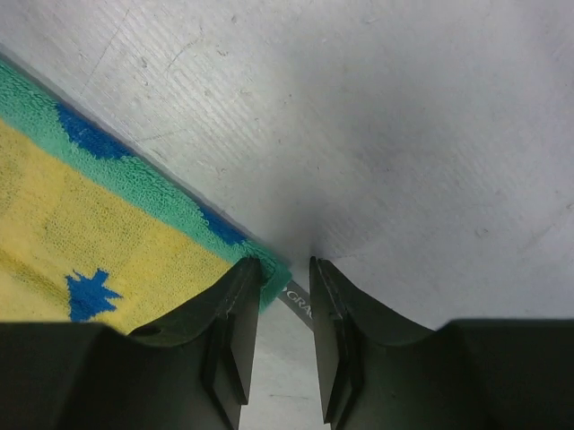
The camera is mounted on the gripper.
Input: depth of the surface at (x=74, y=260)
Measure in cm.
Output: 16.3 cm
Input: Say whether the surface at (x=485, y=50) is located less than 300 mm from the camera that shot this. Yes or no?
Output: yes
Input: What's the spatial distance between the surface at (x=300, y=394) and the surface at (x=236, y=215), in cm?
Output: 12.0 cm
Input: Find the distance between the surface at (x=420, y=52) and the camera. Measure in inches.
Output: 4.3 in
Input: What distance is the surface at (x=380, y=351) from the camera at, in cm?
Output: 4.2 cm
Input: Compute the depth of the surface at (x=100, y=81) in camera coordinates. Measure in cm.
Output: 12.4 cm
